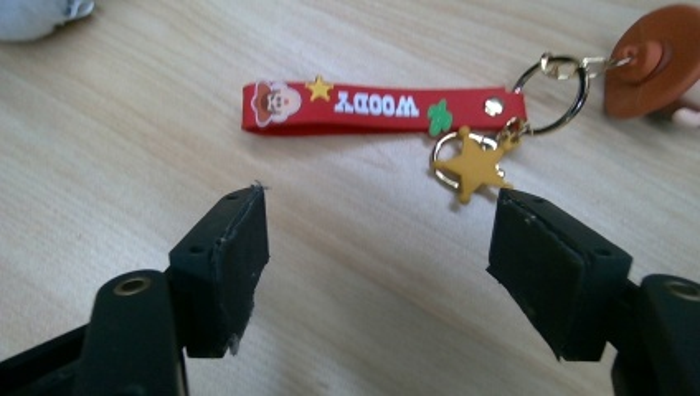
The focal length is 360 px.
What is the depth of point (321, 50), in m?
0.150
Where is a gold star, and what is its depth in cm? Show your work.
Pixel: (472, 165)
Edges: (437, 160), (500, 170)
Apparent size = sqrt((500 - 437)**2 + (170 - 160)**2) = 64 px
Real size ~ 2.4 cm
Depth = focal length * real size / apparent size = 360 * 2.4 / 64 = 13.5 cm
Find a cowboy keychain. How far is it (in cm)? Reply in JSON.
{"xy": [649, 68], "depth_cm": 12.3}
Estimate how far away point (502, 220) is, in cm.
9.3
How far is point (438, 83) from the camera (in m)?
0.147
